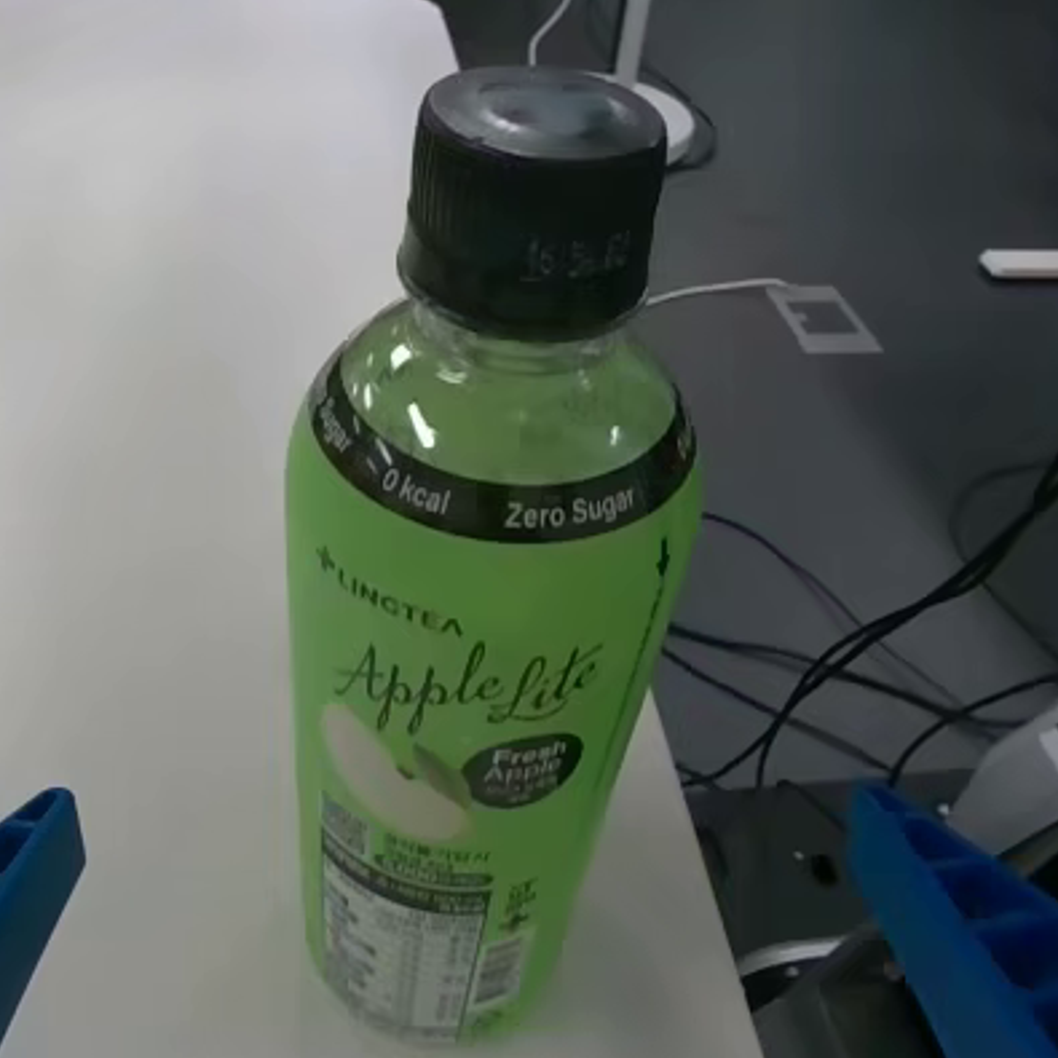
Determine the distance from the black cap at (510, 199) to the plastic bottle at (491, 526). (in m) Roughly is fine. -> It's about 0.04 m.
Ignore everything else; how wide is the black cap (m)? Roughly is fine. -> Maybe 0.03 m.
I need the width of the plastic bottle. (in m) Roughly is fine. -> It's about 0.06 m across.
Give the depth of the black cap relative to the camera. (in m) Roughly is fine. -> Maybe 0.12 m.
